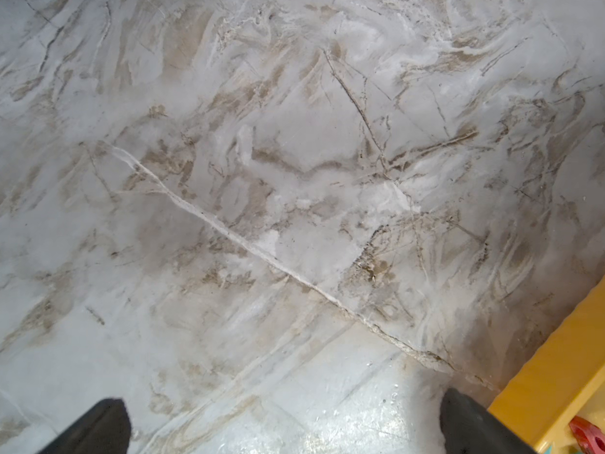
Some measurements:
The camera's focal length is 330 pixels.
Getting the fingertips onto the red clothespin at x=594, y=442 requires moving 8 in to the right, 6 in down and 3 in forward.
